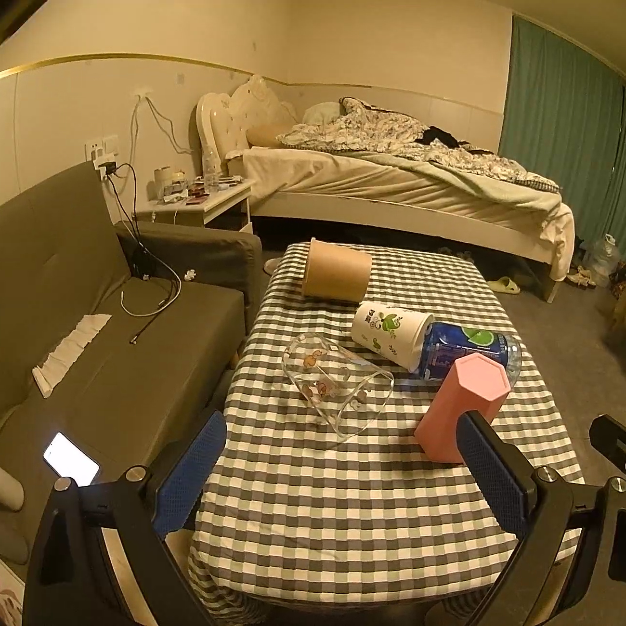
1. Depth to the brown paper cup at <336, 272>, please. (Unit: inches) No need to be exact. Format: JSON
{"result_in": 15}
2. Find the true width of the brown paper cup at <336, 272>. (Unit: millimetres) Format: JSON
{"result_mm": 87}
